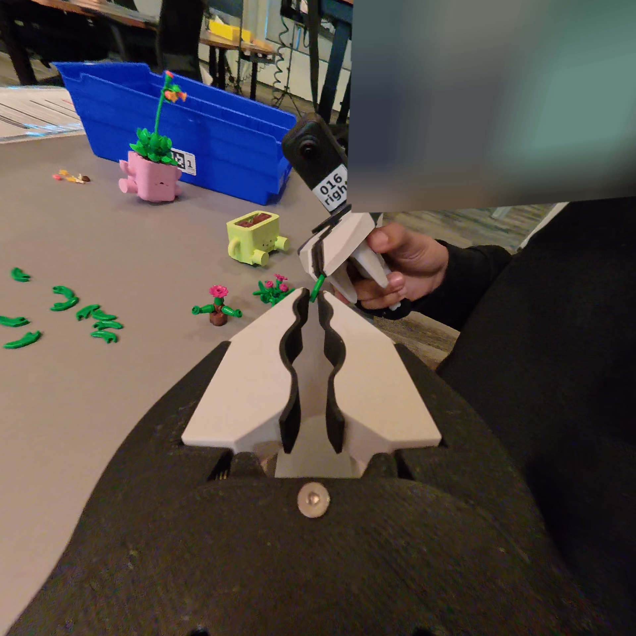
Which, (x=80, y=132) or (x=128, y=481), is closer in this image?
(x=128, y=481)

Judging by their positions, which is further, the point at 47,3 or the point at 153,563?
the point at 47,3

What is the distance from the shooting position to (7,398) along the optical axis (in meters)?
0.16

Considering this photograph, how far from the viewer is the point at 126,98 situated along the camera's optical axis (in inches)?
13.56

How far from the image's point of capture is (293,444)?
0.597 feet

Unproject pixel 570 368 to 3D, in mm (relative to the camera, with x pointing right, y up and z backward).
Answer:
(165, -33, -174)

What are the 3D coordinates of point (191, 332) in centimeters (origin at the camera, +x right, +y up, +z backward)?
(-11.1, -1.3, -23.4)

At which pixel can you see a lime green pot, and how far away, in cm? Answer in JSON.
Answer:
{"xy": [256, 237], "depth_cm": 30.1}

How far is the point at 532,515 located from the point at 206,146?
1.567 feet

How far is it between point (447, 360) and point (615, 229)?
151 mm

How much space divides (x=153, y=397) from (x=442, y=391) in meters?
0.19

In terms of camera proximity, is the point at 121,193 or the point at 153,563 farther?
the point at 121,193

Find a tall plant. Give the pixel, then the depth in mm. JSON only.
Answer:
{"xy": [151, 175], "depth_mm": 328}

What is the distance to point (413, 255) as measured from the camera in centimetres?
24.4

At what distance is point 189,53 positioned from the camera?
5.905ft

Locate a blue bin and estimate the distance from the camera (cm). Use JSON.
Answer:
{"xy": [192, 131], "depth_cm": 36.7}

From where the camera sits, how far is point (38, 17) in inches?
59.07

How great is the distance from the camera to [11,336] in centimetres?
19.1

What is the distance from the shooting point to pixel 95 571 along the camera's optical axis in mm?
44

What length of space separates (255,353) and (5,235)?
0.33 m
